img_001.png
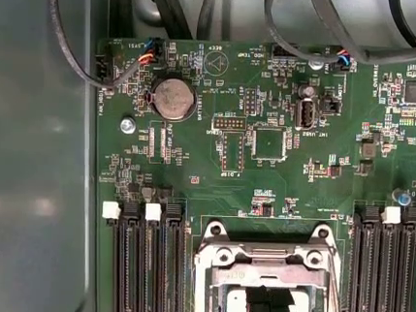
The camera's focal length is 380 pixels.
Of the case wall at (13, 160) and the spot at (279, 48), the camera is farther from the spot at (279, 48).
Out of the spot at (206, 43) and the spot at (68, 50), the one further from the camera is the spot at (206, 43).
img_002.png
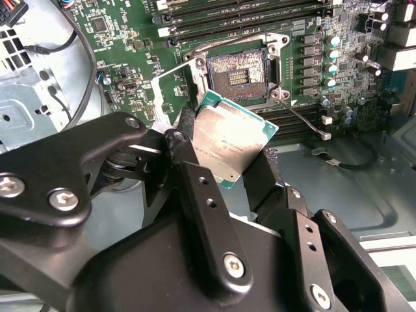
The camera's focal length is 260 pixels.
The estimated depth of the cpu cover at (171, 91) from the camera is 27.5 cm.
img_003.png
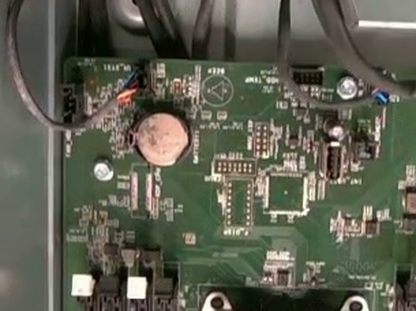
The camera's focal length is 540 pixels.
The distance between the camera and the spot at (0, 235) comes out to 18.2 cm.
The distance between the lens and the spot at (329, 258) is 21.9 cm.
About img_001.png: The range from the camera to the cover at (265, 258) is 19.7 cm.
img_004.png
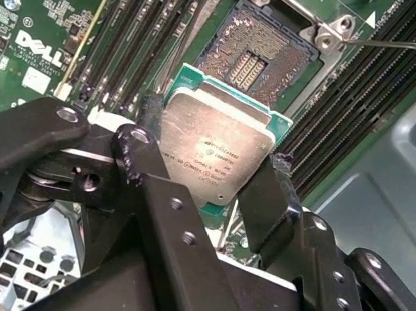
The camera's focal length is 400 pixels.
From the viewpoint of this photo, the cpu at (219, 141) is 14.4 cm away.
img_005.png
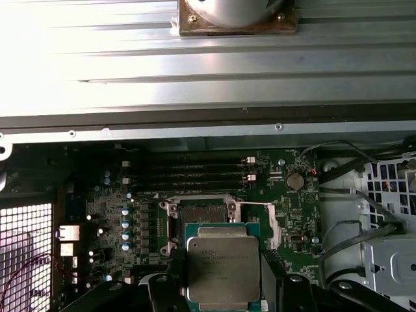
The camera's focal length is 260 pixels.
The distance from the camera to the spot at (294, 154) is 31.9 cm.
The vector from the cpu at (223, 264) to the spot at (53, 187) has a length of 20.0 cm.
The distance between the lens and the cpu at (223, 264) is 15.4 cm.
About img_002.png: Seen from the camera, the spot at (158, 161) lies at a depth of 11.4 cm.
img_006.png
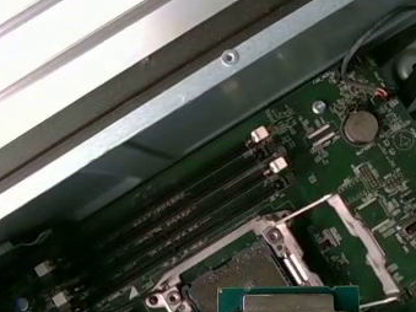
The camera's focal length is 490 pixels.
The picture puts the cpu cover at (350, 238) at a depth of 28.5 cm.
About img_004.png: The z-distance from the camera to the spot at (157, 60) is 21.2 cm.
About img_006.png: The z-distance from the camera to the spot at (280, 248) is 28.6 cm.
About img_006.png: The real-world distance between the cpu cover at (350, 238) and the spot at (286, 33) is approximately 17.3 cm.
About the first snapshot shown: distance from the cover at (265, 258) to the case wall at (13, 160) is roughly 12.4 cm
